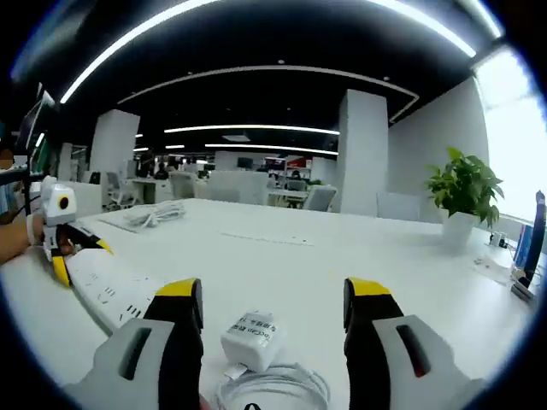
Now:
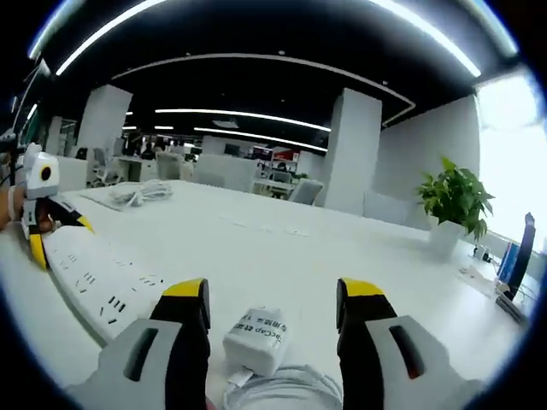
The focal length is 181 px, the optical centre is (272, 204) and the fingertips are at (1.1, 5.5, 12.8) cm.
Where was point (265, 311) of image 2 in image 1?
[258, 315]
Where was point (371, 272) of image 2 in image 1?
[379, 271]
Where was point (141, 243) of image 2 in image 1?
[156, 260]
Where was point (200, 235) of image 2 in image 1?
[212, 250]
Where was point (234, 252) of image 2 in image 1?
[243, 263]
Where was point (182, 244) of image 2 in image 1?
[194, 259]
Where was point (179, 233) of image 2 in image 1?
[192, 249]
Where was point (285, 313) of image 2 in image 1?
[279, 317]
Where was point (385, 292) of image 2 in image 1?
[392, 292]
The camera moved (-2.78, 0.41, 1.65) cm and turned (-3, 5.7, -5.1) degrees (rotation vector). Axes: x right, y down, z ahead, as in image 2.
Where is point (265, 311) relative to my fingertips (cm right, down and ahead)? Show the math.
Same point in image 1: (258, 315)
Lens distortion: too large to triangulate
Depth ≈ 12.4 cm
Right of the camera ≈ -0.6 cm
Down from the camera ≈ 8.5 cm
Offset = (right, down, depth) − fingertips = (-0.6, 8.5, 12.4) − (1.1, 5.5, 12.8) = (-1.7, 3.0, -0.4) cm
Would closing now pinch that exact spot? no
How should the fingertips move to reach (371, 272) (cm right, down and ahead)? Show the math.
Same point in image 1: (379, 271)
Lens distortion: large, but it has little effect on this depth
With the camera's turn undone = (379, 271) rotated by (3, -5.7, 5.1) degrees = (349, 265)
Shift in x = 349 − 371 = -22 px
Pixels from centre = 349 − 272 = 77 px
Depth = (focal length × move right − pixels from centre × move ahead) / shift = (181 × (-2.78) − 77 × 1.65) / (-22) = (-503.18 − 127.05) / (-22) = -630.23 / (-22) = 28.6 cm
Right of the camera ≈ 18.4 cm
Down from the camera ≈ 12.7 cm
Offset = (right, down, depth) − fingertips = (18.4, 12.7, 28.6) − (1.1, 5.5, 12.8) = (17.3, 7.2, 15.8) cm
Would closing now pinch that exact spot? no
